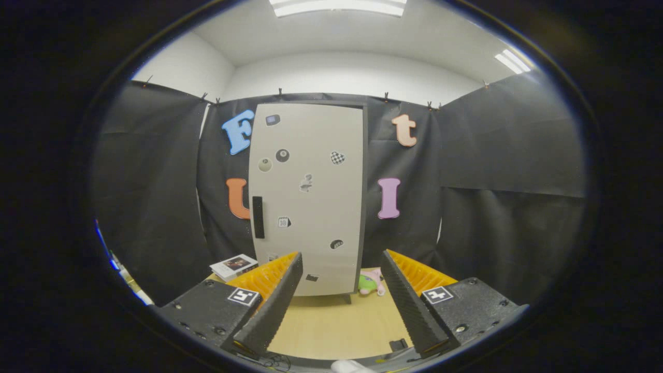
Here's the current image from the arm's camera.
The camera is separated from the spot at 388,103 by 109.5 cm.
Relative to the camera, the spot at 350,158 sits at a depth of 51.2 cm.
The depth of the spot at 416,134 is 111.8 cm.
